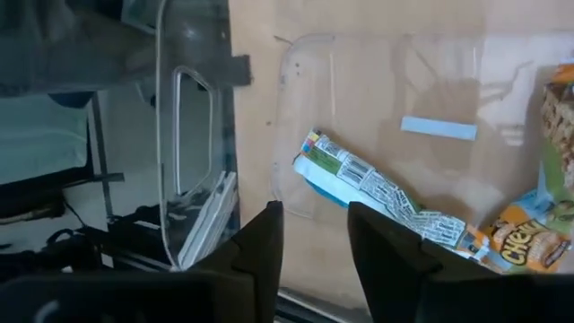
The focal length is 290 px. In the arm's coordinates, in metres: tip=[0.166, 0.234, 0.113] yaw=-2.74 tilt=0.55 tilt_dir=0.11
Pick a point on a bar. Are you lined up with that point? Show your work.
Bar: at (377, 192)
Where the gripper would land: (385, 159)
Offset right in the picture ≈ -0.001 m
Offset up in the picture ≈ -0.021 m
Picture right, in the arm's axes = (cos(yaw), sin(yaw)) = (cos(-2.74), sin(-2.74)) = (-0.920, -0.391)
Picture up, in the arm's axes = (-sin(yaw), cos(yaw)) = (0.391, -0.920)
Move = offset right × picture right + offset up × picture up = -0.001 × (-0.920, -0.391) + (-0.021) × (0.391, -0.920) = (-0.007, 0.020) m
New position = tip + move = (0.166, 0.234) + (-0.007, 0.020) = (0.159, 0.254) m
Distance to move = √((-0.007)² + 0.020²) = 0.021 m
Lined up (within 0.02 m)? 0.021 ≥ 0.02, so no
